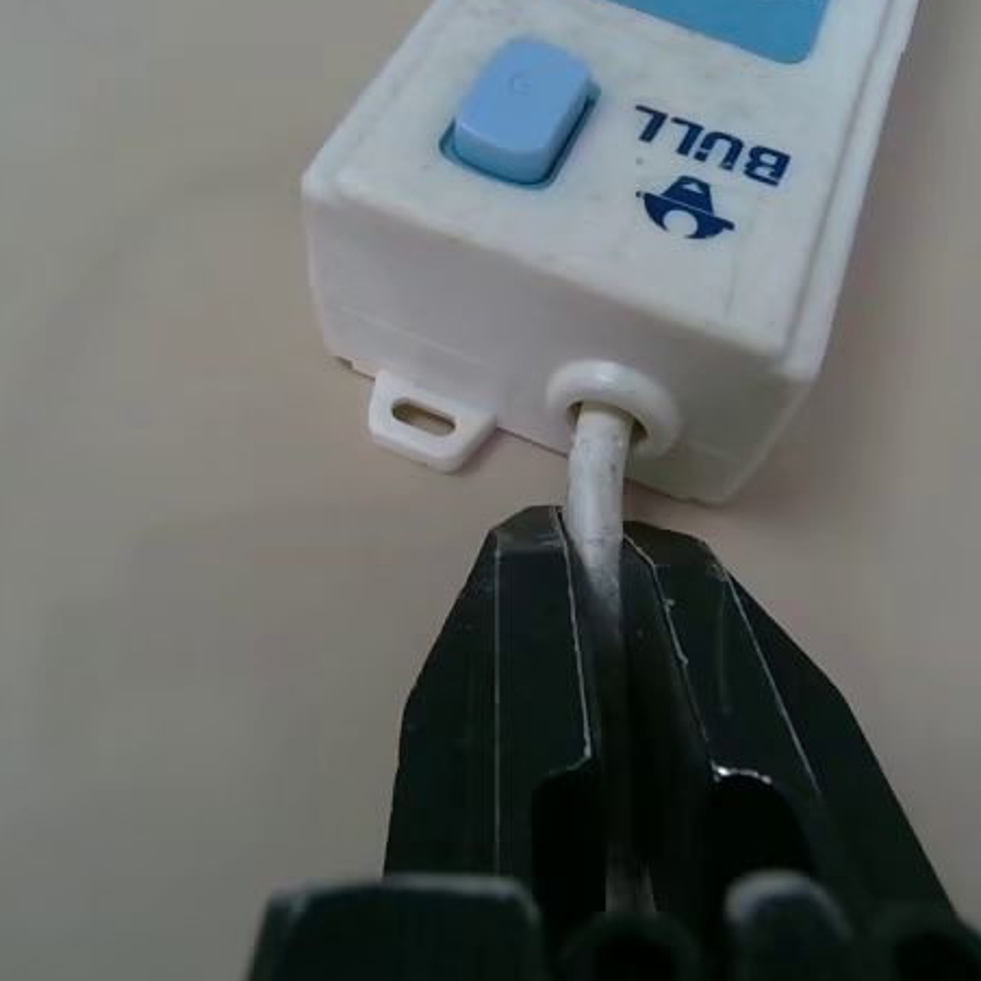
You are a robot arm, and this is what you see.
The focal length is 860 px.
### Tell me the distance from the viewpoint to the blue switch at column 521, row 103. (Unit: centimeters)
Somewhere near 9.6 cm.

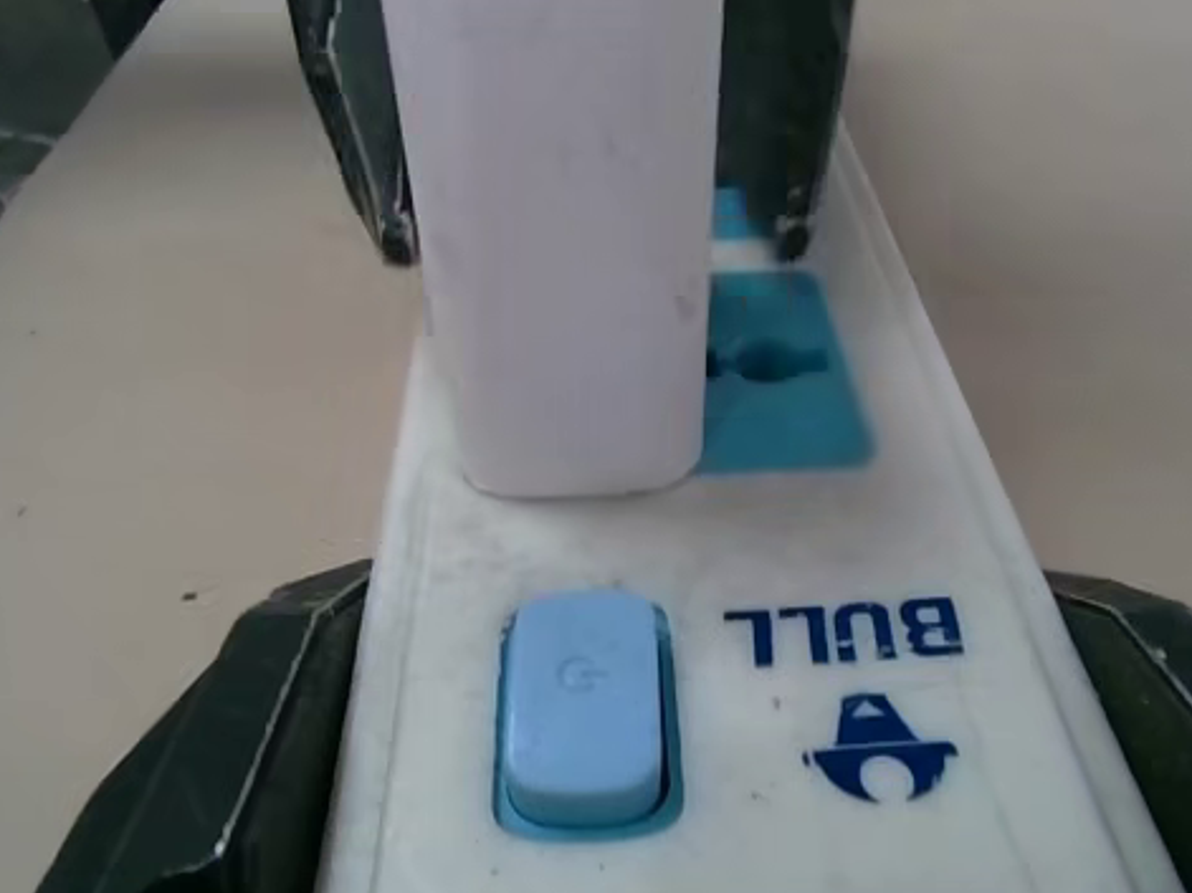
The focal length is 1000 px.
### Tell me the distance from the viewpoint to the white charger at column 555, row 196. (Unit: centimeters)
Somewhere near 7.1 cm.

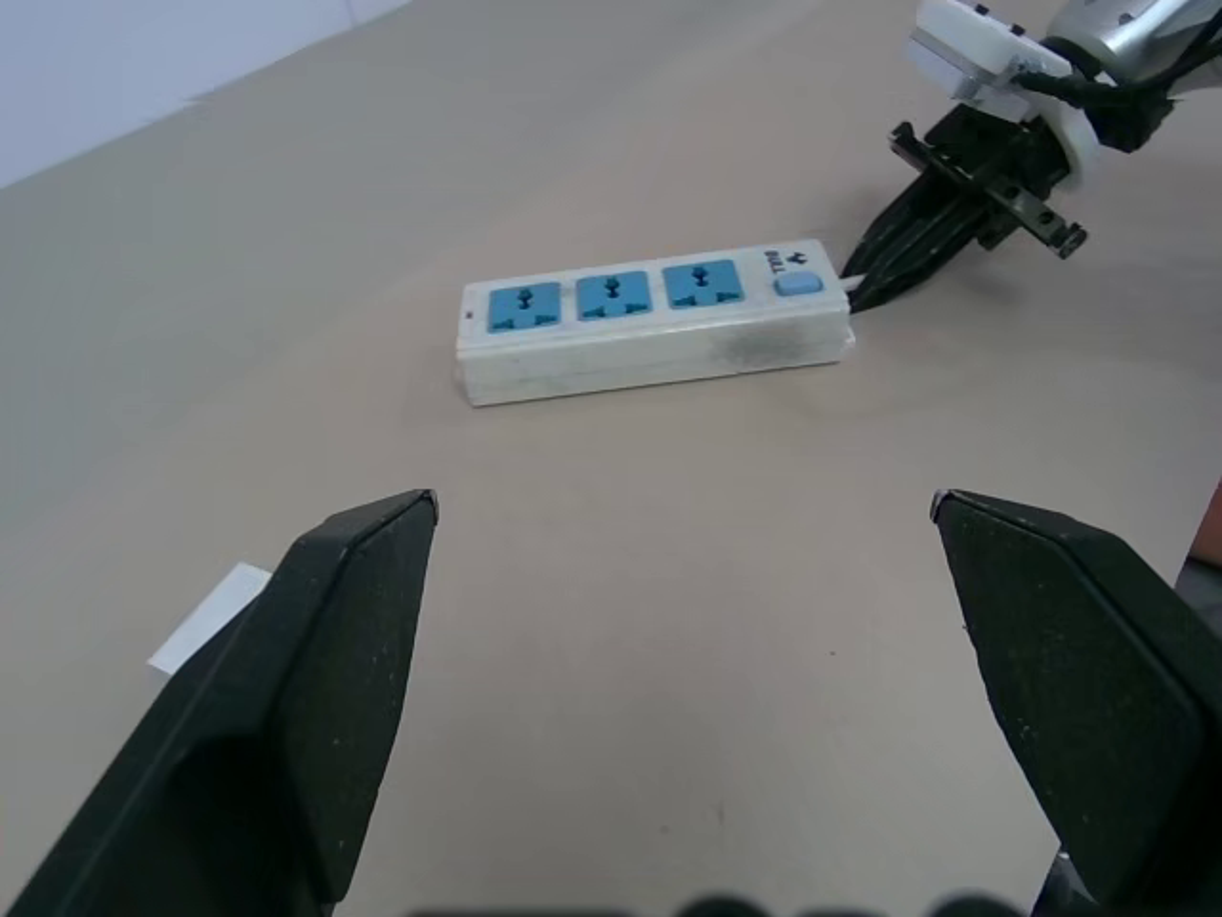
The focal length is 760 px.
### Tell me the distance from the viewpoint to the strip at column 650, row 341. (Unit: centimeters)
Somewhere near 32.6 cm.

